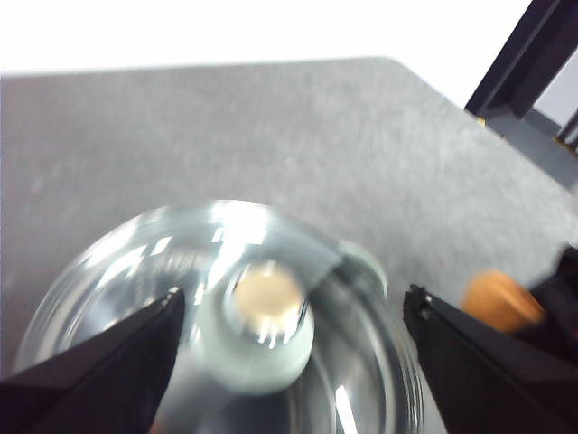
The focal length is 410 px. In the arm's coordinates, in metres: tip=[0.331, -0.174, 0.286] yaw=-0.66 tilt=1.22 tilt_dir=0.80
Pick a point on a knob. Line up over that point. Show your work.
Knob: at (264, 316)
Where the gripper would land: below the picture
Error right in the picture ~ 0.004 m
Error up in the picture ~ 0.045 m
Picture right, in the arm's axes = (cos(yaw), sin(yaw)) = (cos(-0.66), sin(-0.66)) = (0.790, -0.613)
Picture up, in the arm's axes = (-sin(yaw), cos(yaw)) = (0.613, 0.790)
Move = error right * picture right + error up * picture up = 0.004 * (0.790, -0.613) + 0.045 * (0.613, 0.790) = (0.031, 0.033) m
Target = tip + move = (0.331, -0.174) + (0.031, 0.033) = (0.362, -0.141) m
Distance to move = sqrt(0.031**2 + 0.033**2) = 0.045 m
Lined up before moving (within 0.02 m)? 0.045 >= 0.02, so no
